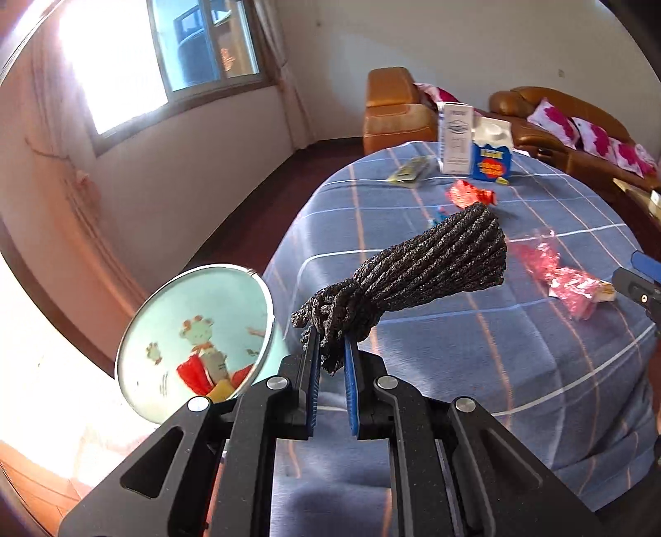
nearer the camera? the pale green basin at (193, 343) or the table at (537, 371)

the table

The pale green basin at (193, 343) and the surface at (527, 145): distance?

2.088 m

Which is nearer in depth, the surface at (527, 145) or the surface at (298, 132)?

the surface at (527, 145)

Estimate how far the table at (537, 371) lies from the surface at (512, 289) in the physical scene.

0.093 m

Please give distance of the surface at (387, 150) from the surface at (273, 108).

1.985 m

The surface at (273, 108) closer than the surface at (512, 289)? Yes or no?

no

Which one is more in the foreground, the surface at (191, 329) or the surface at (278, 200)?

the surface at (191, 329)

